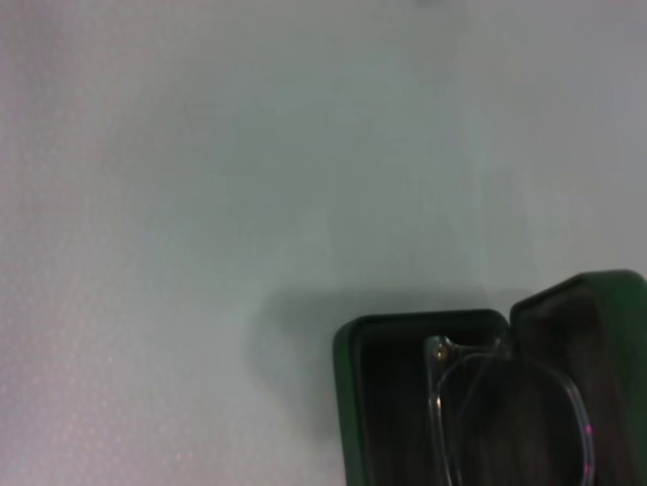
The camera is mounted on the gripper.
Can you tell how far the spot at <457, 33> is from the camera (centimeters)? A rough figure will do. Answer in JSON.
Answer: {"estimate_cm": 30}
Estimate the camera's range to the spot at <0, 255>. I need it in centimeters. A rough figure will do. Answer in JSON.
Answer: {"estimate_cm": 20}
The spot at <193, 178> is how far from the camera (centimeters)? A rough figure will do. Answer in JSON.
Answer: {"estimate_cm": 23}
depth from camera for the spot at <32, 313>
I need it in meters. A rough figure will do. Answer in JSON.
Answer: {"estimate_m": 0.20}
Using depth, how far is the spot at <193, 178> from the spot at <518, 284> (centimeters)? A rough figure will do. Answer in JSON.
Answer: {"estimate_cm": 14}
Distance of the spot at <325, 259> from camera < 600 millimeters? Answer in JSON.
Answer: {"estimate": true}
